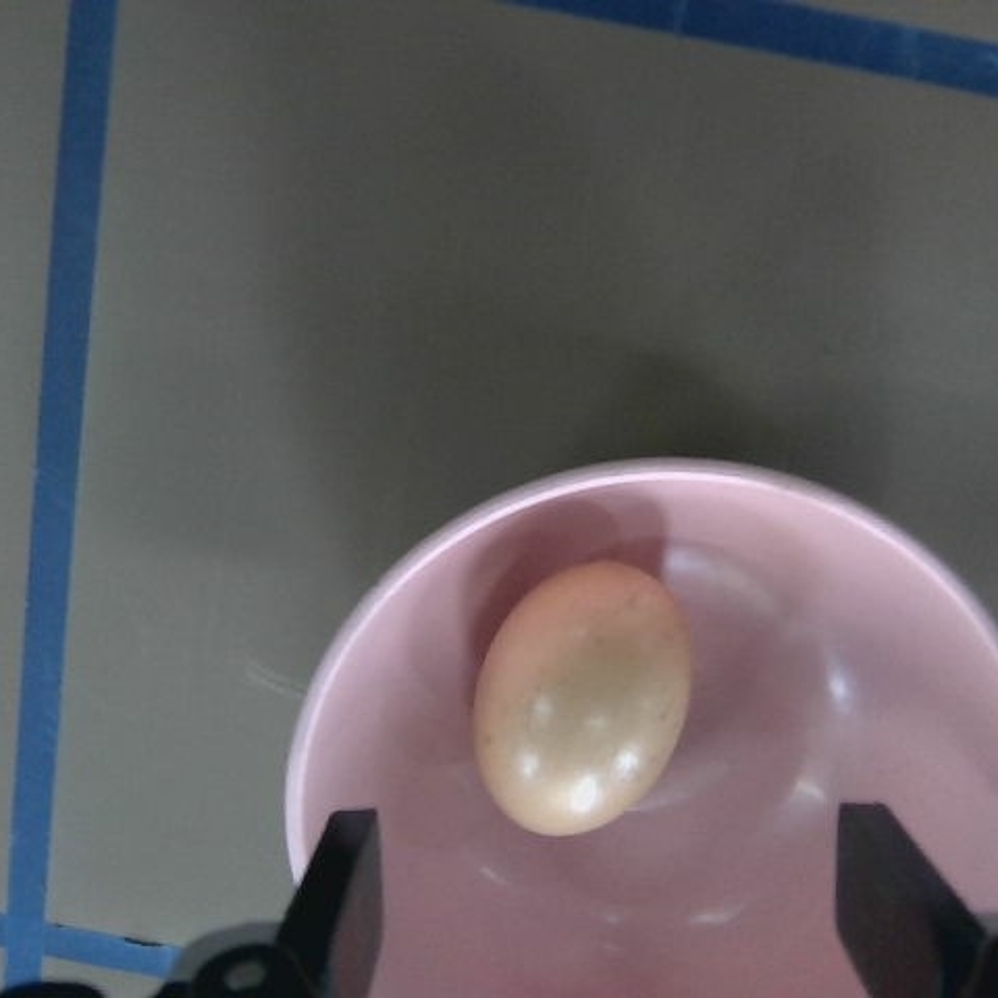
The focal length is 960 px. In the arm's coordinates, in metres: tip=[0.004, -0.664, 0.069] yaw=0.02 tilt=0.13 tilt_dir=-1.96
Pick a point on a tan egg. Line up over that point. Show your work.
Tan egg: pixel (583, 699)
Where the gripper would land: (600, 766)
Offset right in the picture ≈ -0.004 m
Offset up in the picture ≈ 0.012 m
Picture right, in the arm's axes = (cos(yaw), sin(yaw)) = (cos(0.02), sin(0.02)) = (1.000, 0.020)
Picture up, in the arm's axes = (-sin(yaw), cos(yaw)) = (-0.020, 1.000)
Move = offset right * picture right + offset up * picture up = -0.004 * (1.000, 0.020) + 0.012 * (-0.020, 1.000) = (-0.004, 0.012) m
Goal = tip + move = (0.004, -0.664) + (-0.004, 0.012) = (0.000, -0.652) m
Distance to move = sqrt((-0.004)^2 + 0.012^2) = 0.013 m
Already lined up (within 0.02 m)? 0.013 < 0.02, so yes
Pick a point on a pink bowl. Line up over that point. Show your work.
Pink bowl: pixel (899, 668)
Where the gripper would land: (600, 766)
Offset right in the picture ≈ 0.058 m
Offset up in the picture ≈ 0.018 m
Picture right, in the arm's axes = (cos(yaw), sin(yaw)) = (cos(0.02), sin(0.02)) = (1.000, 0.020)
Picture up, in the arm's axes = (-sin(yaw), cos(yaw)) = (-0.020, 1.000)
Move = offset right * picture right + offset up * picture up = 0.058 * (1.000, 0.020) + 0.018 * (-0.020, 1.000) = (0.058, 0.019) m
Goal = tip + move = (0.004, -0.664) + (0.058, 0.019) = (0.062, -0.645) m
Distance to move = sqrt(0.058^2 + 0.019^2) = 0.061 m
Already lined up (within 0.02 m)? 0.061 >= 0.02, so no
